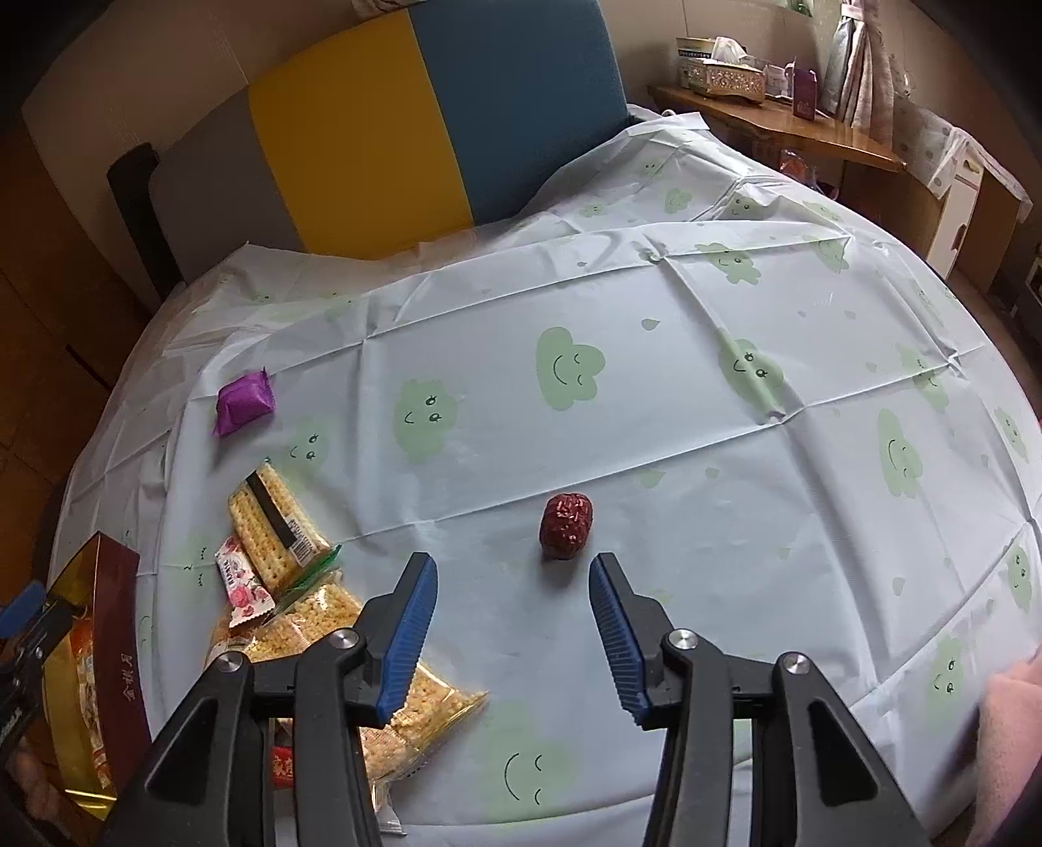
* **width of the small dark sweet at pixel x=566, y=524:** 0.9 inches
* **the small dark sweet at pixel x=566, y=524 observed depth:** 7.2 inches
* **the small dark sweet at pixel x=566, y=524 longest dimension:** 1.3 inches
